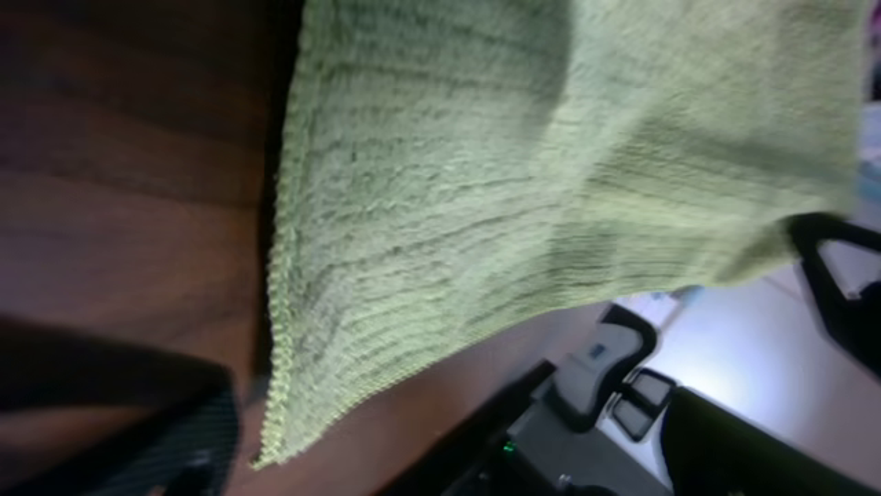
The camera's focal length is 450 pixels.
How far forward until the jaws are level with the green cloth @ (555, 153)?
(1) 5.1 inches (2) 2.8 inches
2
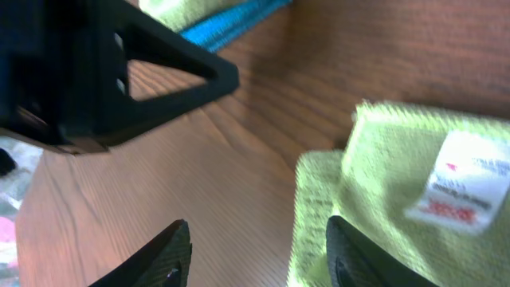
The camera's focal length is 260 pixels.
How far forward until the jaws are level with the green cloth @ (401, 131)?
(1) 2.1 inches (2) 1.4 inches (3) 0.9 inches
3
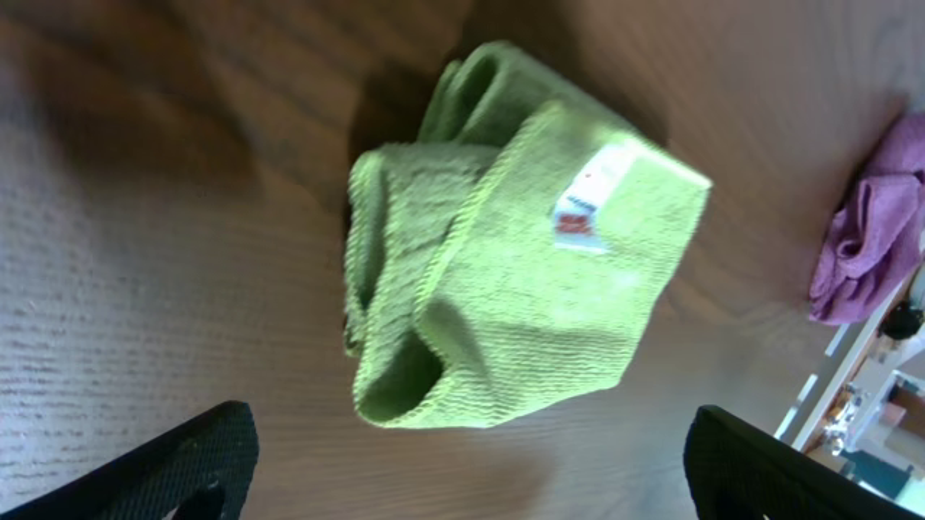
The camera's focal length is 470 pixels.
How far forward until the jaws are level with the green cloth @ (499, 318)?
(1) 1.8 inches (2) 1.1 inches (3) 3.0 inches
3
